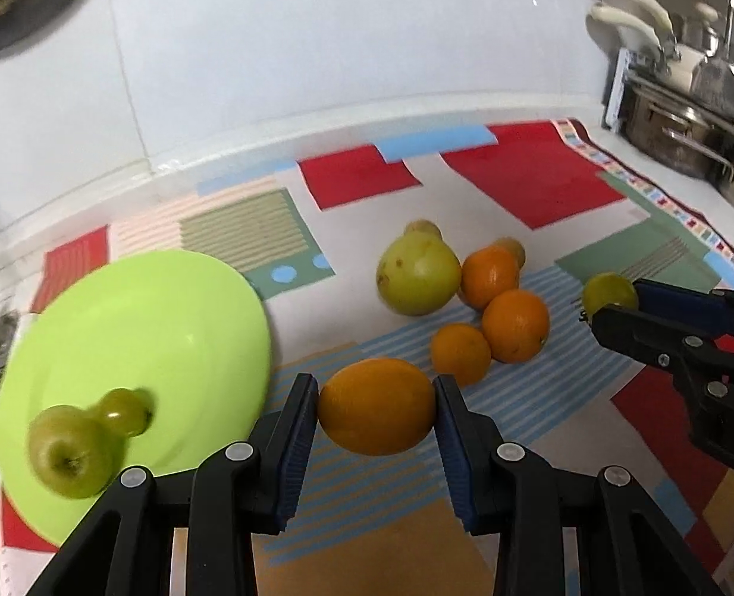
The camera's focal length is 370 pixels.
**ok so the spot at pixel (588, 338) and the spot at pixel (464, 216), which one is further away from the camera in this shot**
the spot at pixel (464, 216)

**which is deeper the spot at pixel (159, 94) or the spot at pixel (579, 46)**
the spot at pixel (579, 46)

**How far off is the spot at pixel (578, 149) from whoever took this picture?**
421 mm

**Which is the far one, the spot at pixel (459, 481) or the spot at pixel (117, 331)?**
the spot at pixel (117, 331)

**Based on this photo, what's the distance between the spot at pixel (579, 46) and the spot at pixel (459, 481)?**
642 mm

